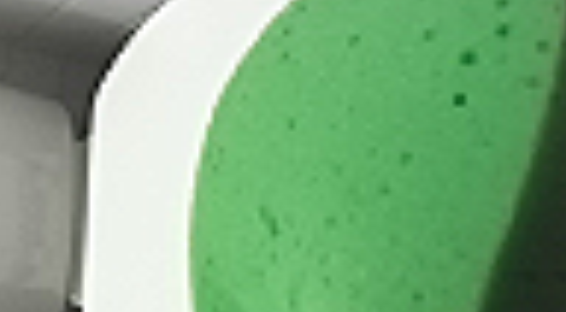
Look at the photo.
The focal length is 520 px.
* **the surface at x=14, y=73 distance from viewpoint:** 794 mm
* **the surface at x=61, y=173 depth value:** 644 mm
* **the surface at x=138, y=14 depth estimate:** 639 mm
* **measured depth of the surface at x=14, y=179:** 604 mm
